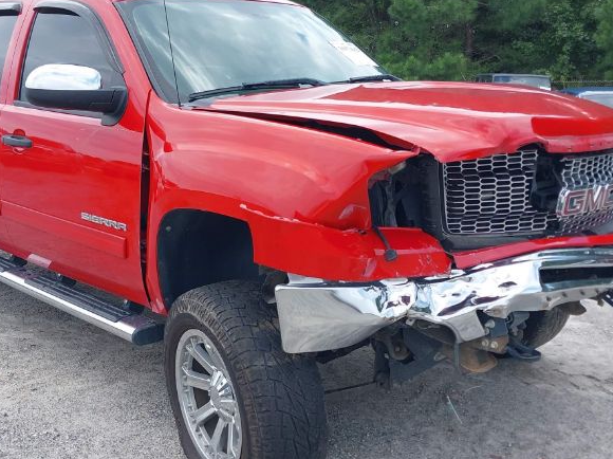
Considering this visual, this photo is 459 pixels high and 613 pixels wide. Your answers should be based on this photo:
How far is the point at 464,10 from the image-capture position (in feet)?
68.1

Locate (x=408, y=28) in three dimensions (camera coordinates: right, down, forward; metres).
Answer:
(2.60, -5.15, 21.17)

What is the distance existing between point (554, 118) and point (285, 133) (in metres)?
0.99

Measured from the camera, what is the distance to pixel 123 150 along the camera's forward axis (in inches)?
142

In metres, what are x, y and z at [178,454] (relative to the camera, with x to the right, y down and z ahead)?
(-0.57, 1.00, 3.62)

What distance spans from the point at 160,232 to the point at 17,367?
5.49ft

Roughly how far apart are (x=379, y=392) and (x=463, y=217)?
157 centimetres

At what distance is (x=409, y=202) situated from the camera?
306cm

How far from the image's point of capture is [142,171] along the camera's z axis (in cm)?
351

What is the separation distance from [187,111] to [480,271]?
4.49ft

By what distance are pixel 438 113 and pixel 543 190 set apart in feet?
1.61

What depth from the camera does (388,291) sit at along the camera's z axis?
2779 mm

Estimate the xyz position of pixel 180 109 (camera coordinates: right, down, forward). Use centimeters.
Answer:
(-53, -51, 345)

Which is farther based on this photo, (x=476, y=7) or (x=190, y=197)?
(x=476, y=7)

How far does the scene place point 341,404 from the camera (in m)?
4.13

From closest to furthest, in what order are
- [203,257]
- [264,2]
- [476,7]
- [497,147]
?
[497,147] < [203,257] < [264,2] < [476,7]

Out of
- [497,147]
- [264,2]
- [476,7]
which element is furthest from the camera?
[476,7]

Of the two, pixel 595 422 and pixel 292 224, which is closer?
pixel 292 224

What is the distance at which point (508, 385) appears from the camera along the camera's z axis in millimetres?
4408

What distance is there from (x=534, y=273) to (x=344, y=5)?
22.2 meters

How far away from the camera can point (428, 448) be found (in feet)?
12.2

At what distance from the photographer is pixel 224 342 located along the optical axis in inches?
121

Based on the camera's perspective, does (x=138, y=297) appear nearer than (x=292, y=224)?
No
